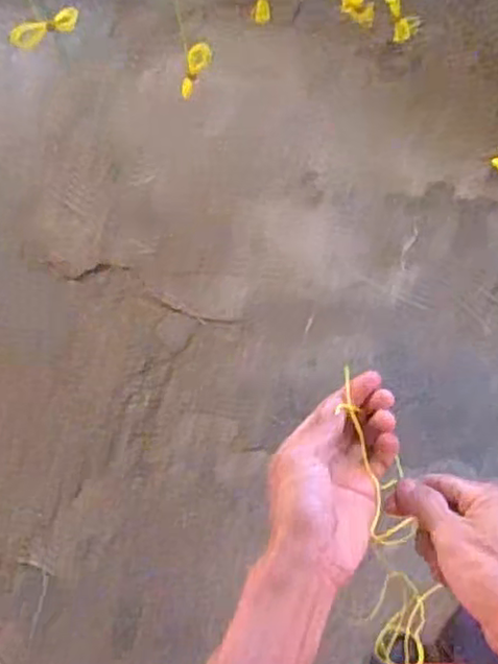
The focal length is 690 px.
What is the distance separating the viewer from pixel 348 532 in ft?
1.29

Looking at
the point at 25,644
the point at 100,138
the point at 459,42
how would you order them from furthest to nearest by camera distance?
the point at 100,138 → the point at 459,42 → the point at 25,644

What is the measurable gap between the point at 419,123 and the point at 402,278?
31.1 cm

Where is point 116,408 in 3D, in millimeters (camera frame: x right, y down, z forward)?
(-255, 148, 1332)

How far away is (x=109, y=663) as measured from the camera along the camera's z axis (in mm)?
1221

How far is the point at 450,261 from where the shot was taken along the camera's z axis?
1.33 metres

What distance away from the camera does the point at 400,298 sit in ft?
4.42

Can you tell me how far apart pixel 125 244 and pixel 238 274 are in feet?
0.80

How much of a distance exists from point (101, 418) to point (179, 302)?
27.4cm

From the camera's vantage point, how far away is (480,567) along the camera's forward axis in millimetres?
358

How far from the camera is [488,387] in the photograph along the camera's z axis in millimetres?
1272

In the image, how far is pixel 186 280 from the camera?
1415mm

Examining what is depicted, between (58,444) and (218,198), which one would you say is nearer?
(58,444)

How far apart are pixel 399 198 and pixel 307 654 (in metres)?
1.13

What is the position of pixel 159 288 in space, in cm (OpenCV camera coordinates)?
(-18.1, -8.7, 140.4)

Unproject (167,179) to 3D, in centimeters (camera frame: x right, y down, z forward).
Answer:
(-17.2, -32.2, 147.3)

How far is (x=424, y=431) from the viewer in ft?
4.27

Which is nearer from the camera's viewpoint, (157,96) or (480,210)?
(480,210)

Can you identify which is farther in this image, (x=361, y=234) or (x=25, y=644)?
(x=361, y=234)

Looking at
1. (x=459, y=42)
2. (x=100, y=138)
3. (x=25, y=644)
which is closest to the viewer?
(x=25, y=644)

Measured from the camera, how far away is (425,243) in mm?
1346

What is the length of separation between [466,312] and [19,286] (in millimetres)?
883

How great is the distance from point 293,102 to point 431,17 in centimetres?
30.7
